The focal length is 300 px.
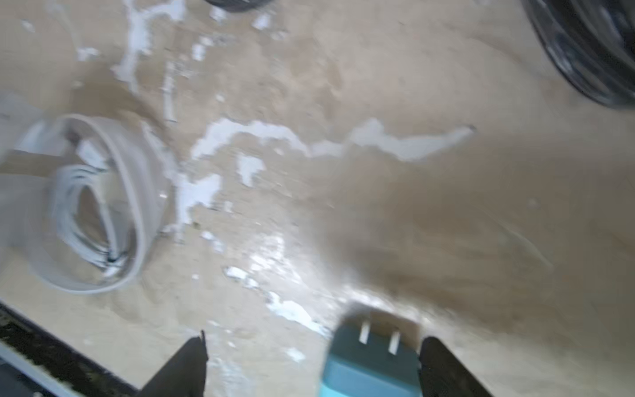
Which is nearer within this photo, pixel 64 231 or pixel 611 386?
pixel 611 386

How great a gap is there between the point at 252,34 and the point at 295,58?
0.027 metres

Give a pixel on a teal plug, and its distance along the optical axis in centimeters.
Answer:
(369, 391), 12.7 centimeters

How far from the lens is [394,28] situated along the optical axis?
13.3 cm

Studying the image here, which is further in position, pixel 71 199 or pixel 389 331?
pixel 71 199

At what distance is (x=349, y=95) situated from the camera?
0.463ft

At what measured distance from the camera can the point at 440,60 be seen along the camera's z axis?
130 mm

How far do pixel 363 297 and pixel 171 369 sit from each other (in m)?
0.094

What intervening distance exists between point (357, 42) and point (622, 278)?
5.58 inches

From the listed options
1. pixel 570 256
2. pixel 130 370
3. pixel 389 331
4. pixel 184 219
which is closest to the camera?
pixel 570 256

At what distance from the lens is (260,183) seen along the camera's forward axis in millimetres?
158

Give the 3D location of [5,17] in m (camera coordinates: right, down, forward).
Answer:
(-0.212, -0.114, 0.193)

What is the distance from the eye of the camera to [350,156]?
14.4cm

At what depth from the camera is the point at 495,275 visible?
0.441 ft

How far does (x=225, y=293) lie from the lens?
6.73 inches

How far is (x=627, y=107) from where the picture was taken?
114mm

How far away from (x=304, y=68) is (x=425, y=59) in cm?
5.6

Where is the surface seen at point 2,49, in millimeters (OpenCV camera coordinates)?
(-217, -96, 196)
